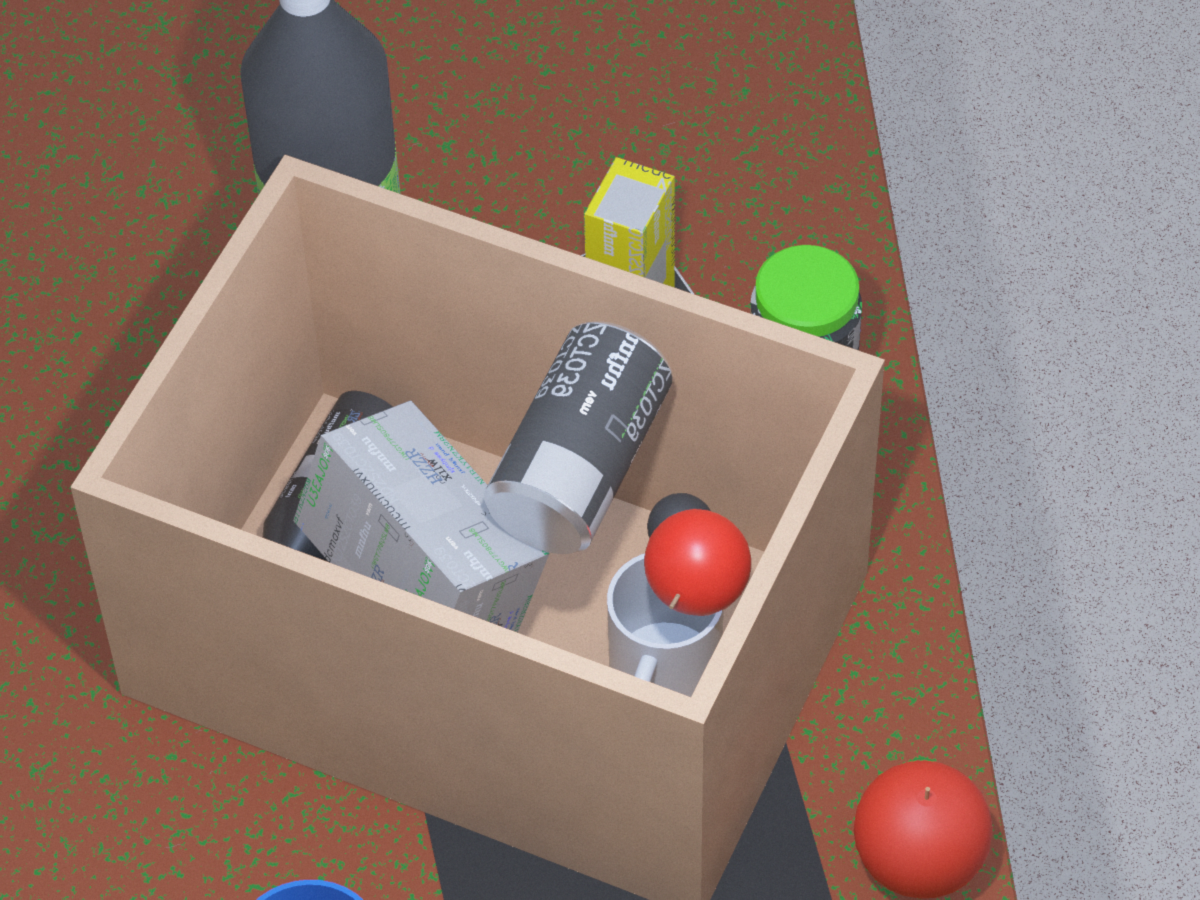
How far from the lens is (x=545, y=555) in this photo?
1996mm

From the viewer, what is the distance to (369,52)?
2.09 m

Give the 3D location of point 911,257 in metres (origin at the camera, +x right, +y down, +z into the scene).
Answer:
(0.299, -0.185, 3.380)

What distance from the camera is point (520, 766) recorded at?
6.488 feet

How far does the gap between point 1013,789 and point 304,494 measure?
116.0 cm

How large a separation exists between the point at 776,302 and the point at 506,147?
33.4 centimetres

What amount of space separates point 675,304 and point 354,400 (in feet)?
0.87

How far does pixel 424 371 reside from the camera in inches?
85.73

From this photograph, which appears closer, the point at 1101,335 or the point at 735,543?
the point at 735,543

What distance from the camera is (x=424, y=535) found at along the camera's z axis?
6.492ft

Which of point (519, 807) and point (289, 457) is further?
point (289, 457)

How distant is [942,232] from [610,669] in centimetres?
159.3

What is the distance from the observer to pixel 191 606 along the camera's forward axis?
199.6cm

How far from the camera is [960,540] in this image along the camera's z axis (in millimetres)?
3191

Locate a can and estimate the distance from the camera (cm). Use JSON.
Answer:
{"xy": [578, 437], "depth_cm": 195.8}

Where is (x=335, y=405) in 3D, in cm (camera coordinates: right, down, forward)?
(-16.5, -2.8, 219.4)

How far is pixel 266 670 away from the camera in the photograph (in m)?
2.02

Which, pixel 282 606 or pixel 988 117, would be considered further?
pixel 988 117
